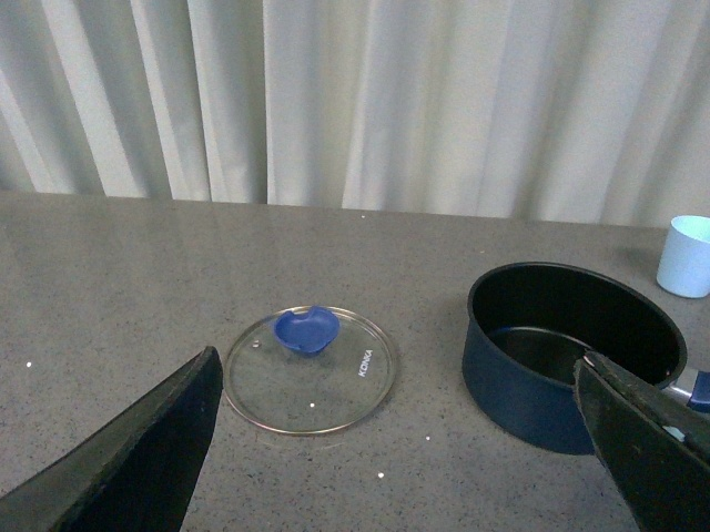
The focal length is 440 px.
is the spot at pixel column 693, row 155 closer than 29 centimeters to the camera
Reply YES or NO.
NO.
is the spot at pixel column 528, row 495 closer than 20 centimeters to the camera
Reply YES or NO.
NO.
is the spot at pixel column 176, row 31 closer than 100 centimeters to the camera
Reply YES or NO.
YES.
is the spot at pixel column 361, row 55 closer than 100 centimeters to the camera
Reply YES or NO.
YES.
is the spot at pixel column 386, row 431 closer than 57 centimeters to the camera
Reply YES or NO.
YES.
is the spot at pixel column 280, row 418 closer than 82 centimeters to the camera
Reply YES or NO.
YES.
